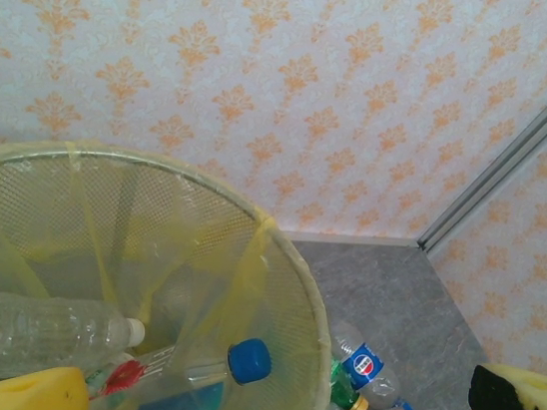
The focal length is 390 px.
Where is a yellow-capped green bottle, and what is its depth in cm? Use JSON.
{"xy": [345, 398], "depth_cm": 50.0}
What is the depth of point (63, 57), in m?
0.429
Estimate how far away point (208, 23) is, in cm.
44.2
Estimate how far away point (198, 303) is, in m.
0.362
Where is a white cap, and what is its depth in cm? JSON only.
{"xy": [137, 326], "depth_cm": 41.1}
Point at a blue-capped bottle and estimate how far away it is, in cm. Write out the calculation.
Position in the image: (373, 379)
Opposite edges: (349, 376), (376, 355)
Apparent span = sqrt((376 - 349)^2 + (376 - 355)^2) = 34 px
True span: about 4.8 cm
Distance from the camera = focal length * true span / apparent span = 390 * 4.8 / 34 = 55.1 cm
